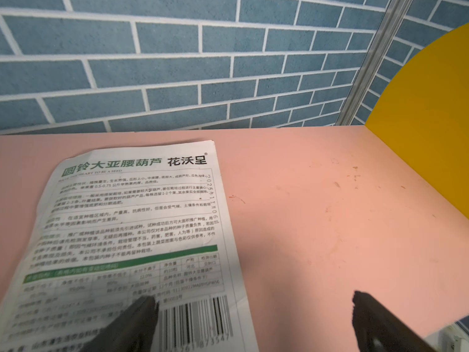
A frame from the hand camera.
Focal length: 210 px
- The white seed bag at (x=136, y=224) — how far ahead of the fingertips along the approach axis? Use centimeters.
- Still 4.3 centimeters.
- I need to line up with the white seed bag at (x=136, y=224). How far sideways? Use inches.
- That's 2.9 inches left.
